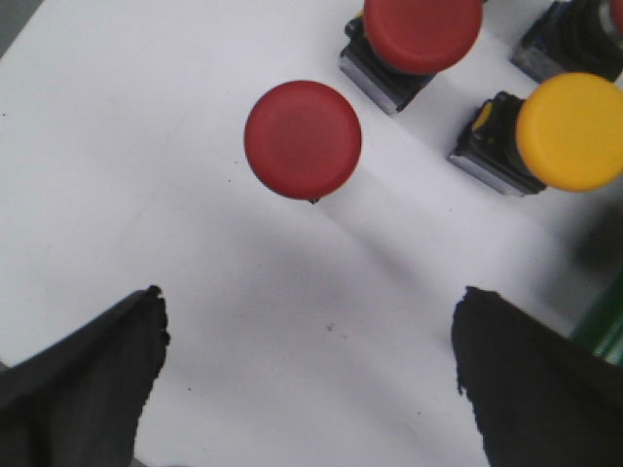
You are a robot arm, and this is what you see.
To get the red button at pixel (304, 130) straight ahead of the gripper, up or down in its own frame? up
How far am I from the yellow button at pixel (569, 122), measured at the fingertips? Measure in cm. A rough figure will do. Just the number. 11
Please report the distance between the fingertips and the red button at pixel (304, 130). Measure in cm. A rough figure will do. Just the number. 7
